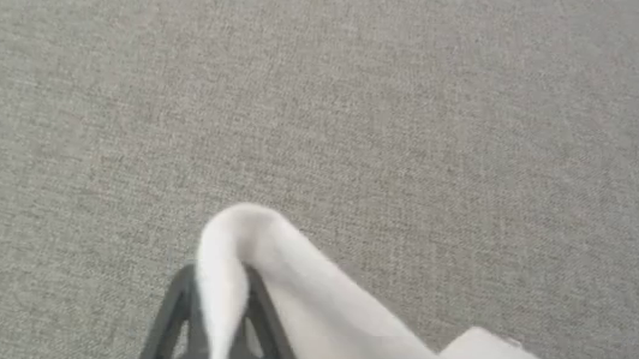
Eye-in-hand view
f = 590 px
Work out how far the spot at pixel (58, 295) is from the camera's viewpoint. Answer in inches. 6.2
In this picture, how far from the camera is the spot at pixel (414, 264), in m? 0.189
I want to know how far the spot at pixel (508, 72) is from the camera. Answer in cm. 26.2
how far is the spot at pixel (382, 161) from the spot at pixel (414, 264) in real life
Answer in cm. 4.0
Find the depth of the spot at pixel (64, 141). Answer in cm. 18.5
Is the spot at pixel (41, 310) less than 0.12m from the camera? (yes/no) no
